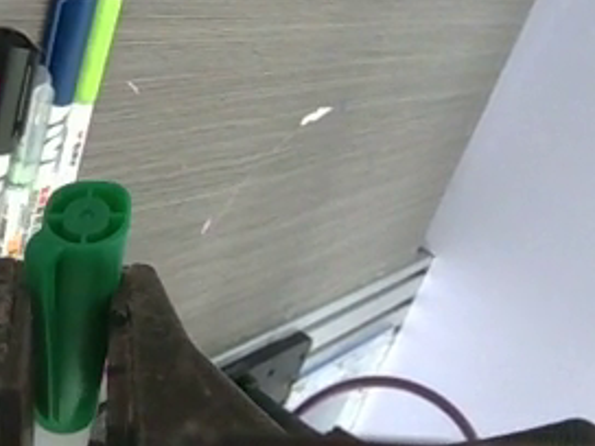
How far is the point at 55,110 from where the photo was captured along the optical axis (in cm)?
31.4

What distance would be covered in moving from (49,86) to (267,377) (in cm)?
35.9

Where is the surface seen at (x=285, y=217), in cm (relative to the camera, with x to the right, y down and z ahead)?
(-0.9, -0.4, 54.9)

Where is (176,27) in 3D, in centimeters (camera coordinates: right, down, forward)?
(-4.7, -7.7, 36.6)

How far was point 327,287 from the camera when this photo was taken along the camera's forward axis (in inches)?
26.44

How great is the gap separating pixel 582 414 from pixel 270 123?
1.446 feet

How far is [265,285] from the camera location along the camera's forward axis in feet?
1.886

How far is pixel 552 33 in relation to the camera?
2.440 feet

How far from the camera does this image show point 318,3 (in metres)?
0.453

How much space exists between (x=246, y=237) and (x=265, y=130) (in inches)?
2.85

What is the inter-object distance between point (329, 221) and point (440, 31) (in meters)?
0.134

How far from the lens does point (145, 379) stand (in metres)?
0.091

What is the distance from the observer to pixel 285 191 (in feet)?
1.740

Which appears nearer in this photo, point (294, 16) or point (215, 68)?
point (215, 68)

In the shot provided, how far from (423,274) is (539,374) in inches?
4.55

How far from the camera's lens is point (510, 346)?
820 mm

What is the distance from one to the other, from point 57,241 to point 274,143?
0.373 meters

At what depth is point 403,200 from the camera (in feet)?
2.338

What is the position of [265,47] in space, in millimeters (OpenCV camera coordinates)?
(-15, -80, 432)
